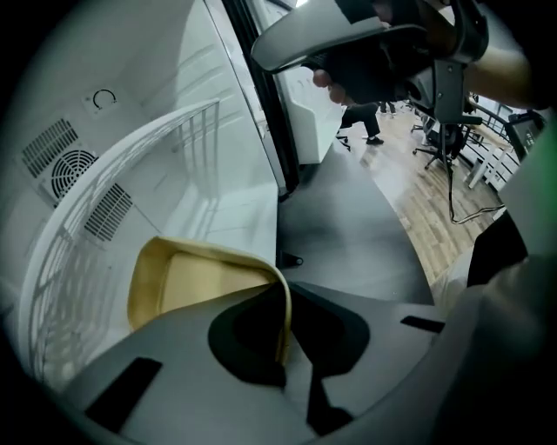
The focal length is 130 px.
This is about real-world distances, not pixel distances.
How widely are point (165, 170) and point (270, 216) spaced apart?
250mm

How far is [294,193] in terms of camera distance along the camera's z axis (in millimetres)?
373

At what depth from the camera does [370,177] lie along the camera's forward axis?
33.3cm

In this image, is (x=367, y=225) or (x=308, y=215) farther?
(x=308, y=215)

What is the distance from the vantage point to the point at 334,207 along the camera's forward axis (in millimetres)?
309

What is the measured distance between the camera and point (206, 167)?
0.26m

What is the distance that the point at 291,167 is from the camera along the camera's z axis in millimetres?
295

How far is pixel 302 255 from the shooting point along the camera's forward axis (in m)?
0.26

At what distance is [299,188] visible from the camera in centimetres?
38.0

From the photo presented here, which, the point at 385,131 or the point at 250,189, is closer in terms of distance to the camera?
the point at 250,189

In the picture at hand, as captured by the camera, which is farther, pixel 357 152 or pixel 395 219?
pixel 357 152

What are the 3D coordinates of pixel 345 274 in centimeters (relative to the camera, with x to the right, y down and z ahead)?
(12.1, 9.8, 21.5)

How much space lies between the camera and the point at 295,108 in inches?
7.97

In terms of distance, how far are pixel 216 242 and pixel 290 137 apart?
10.28 inches

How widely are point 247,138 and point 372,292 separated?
360mm

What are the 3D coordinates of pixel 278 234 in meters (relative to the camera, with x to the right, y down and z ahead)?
(-0.001, 0.032, 0.304)

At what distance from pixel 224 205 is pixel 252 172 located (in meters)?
0.11
